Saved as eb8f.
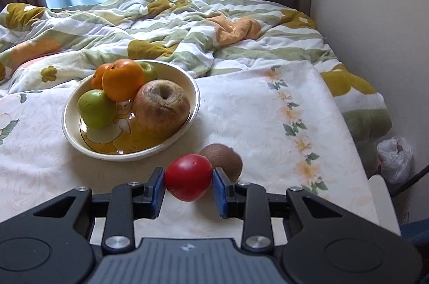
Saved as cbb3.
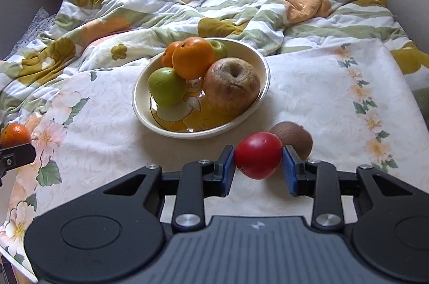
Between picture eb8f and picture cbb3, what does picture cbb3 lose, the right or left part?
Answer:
Right
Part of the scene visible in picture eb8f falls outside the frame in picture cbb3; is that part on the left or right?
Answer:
Right
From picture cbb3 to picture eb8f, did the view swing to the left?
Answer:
No
